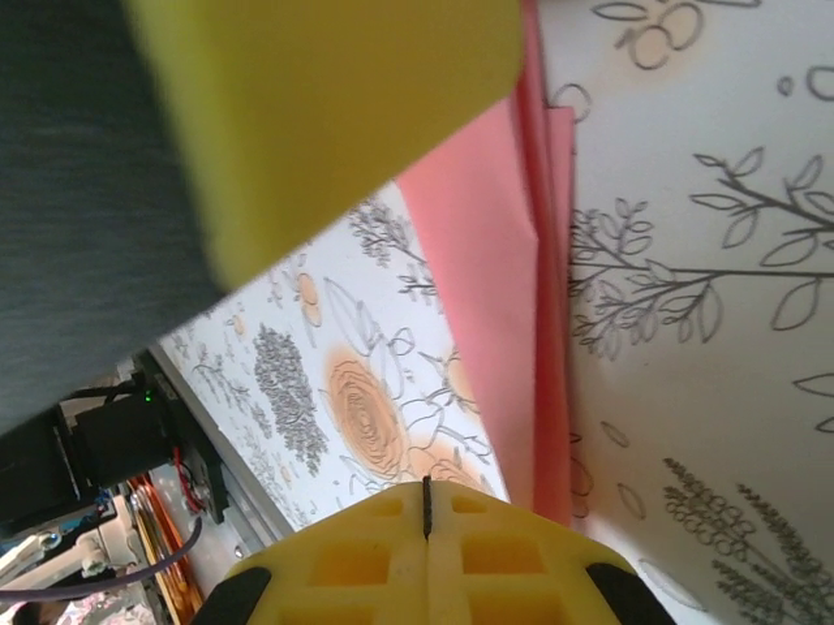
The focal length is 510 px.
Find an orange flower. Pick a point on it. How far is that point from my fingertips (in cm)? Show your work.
Where the fingertips would meet: pixel (427, 505), depth ≈ 9.3 cm
Orange flower: pixel (366, 417), depth ≈ 15.4 cm
Forward = object depth - fingertip depth = 15.4 - 9.3 = 6.1 cm
Right of the fingertips ≈ -1.8 cm
Down from the fingertips ≈ -0.4 cm
Straight-line distance = sqrt(forward^2 + right^2 + down^2) = sqrt(6.1^2 + (-1.8)^2 + (-0.4)^2) = 6.4 cm
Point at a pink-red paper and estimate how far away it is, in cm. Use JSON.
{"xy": [488, 195], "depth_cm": 8.6}
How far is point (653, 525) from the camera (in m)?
0.084
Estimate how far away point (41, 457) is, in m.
0.345
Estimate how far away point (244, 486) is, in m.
0.310
